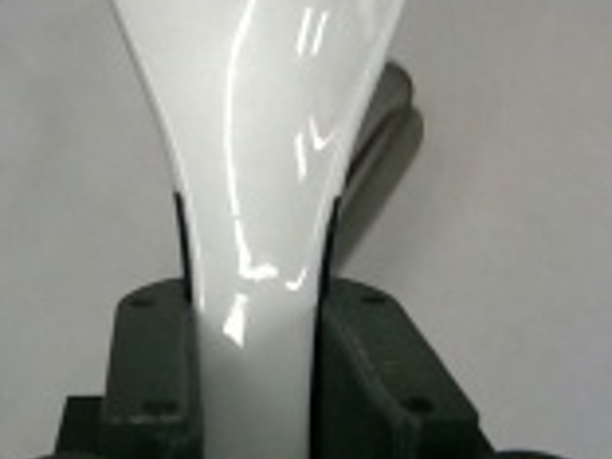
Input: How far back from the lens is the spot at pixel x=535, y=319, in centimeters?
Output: 20 centimeters
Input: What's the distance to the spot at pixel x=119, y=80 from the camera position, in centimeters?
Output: 20 centimeters
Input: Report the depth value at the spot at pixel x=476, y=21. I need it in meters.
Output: 0.23 meters
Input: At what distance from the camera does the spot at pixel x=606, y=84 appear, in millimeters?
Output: 232 millimeters
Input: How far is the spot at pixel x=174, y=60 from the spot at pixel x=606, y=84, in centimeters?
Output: 17 centimeters
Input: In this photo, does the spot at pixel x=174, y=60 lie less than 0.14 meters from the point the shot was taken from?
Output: yes
